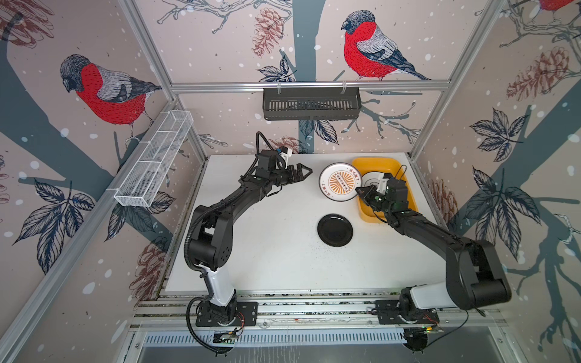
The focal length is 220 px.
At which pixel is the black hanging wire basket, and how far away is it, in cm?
(283, 104), 107.8 cm
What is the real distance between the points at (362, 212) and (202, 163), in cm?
91.6
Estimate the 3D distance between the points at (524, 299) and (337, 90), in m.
0.929
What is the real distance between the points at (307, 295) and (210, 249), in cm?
47.3
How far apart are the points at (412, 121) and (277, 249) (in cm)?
89.0
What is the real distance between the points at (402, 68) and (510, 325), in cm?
99.5
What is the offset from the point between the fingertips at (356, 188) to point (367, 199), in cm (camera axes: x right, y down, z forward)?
1.5, 3.3, -9.9
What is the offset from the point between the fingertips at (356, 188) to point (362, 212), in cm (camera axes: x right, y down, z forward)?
3.2, 10.1, 1.5
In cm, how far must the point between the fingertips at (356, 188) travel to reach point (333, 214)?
16.9
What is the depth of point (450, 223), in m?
0.978
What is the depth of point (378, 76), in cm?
94.4
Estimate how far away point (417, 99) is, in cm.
100.5
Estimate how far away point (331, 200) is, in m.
0.895
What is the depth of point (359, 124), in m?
1.125
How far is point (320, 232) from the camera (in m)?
0.915
